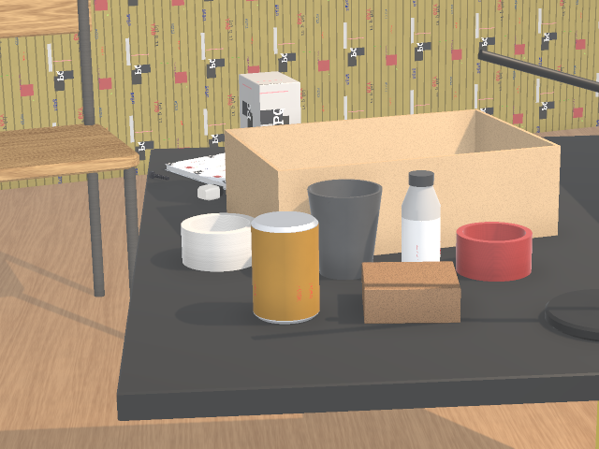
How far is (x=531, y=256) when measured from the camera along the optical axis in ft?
5.644

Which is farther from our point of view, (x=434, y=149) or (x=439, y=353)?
(x=434, y=149)

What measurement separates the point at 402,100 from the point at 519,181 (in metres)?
3.538

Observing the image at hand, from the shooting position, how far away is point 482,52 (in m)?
1.433

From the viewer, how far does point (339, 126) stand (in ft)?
6.633

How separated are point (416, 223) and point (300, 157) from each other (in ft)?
1.237

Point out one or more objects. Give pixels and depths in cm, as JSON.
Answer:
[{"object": "can", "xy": [285, 267], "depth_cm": 154.4}]

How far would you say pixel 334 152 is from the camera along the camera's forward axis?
203.0cm

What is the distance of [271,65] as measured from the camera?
5.126 metres

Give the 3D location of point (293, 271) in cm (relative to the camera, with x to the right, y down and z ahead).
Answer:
(-0.7, 5.1, 154.7)

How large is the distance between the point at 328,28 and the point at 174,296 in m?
3.603

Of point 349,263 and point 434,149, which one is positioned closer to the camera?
point 349,263

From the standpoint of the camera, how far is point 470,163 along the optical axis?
5.949ft

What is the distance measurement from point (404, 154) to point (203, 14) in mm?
3027

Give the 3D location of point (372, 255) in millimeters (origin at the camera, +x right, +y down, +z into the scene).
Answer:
(87, 38, 1723)

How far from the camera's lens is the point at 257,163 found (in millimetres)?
1824

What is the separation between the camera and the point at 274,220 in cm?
156.4

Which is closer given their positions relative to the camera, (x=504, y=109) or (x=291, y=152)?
(x=291, y=152)
